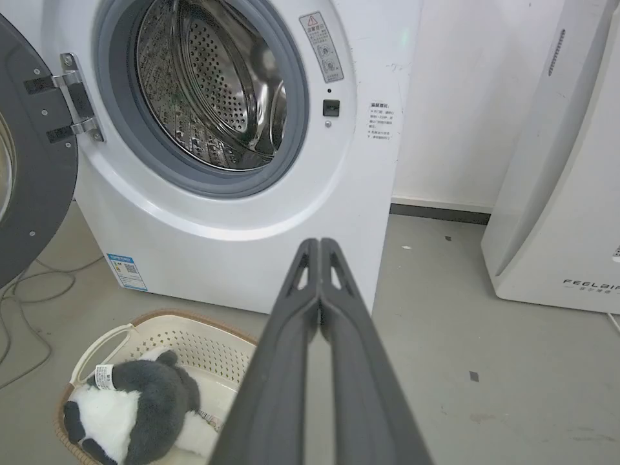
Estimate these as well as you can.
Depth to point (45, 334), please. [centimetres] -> Somewhere near 72.0 cm.
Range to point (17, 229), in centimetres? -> 47.7 cm or so.
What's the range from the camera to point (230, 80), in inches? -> Approximately 31.5 in.
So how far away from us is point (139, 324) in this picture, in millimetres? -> It's about 551 mm away.
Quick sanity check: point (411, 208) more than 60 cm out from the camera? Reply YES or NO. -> YES
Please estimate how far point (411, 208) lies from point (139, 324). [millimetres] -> Straight line: 835 mm.
